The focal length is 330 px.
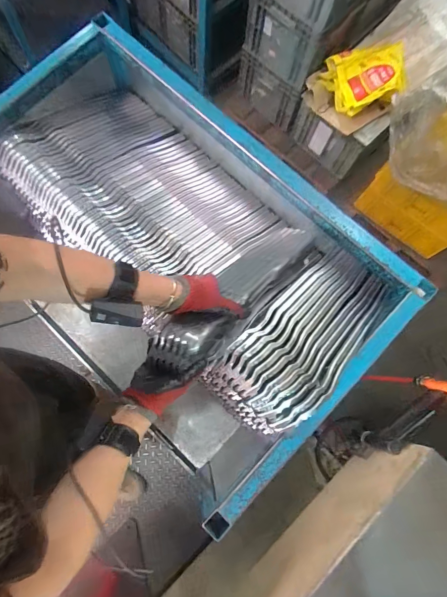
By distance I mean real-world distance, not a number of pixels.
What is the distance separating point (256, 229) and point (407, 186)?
1.000 meters

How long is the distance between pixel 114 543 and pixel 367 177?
2.108 meters

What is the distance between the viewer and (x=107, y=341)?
100.4 centimetres

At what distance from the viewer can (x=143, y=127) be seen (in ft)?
3.035

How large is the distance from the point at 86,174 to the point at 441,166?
1.323m

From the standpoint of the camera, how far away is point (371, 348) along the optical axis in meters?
0.662

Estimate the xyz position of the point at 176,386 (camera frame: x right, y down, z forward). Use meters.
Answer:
(-0.076, 0.142, 0.502)

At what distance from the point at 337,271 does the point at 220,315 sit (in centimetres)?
32.5

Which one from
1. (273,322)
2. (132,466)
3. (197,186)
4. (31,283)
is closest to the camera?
(31,283)

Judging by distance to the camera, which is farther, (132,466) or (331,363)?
(132,466)

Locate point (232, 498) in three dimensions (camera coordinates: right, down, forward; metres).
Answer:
(0.014, 0.364, 0.563)

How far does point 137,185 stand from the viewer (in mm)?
824

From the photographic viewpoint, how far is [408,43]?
5.720ft

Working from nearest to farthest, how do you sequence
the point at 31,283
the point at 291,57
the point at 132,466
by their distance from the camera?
1. the point at 31,283
2. the point at 132,466
3. the point at 291,57

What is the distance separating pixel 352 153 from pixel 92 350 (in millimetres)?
1524

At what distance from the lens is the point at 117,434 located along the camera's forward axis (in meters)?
0.441

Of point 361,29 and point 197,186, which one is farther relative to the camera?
point 361,29

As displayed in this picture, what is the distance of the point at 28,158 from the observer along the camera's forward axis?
0.768 meters

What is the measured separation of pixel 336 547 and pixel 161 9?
2.504 metres

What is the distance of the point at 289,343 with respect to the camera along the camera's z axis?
0.594 metres

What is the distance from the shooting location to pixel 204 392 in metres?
0.940

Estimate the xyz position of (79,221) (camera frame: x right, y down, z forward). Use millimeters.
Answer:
(-330, -167, 731)

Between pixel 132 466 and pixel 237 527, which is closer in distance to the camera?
pixel 237 527
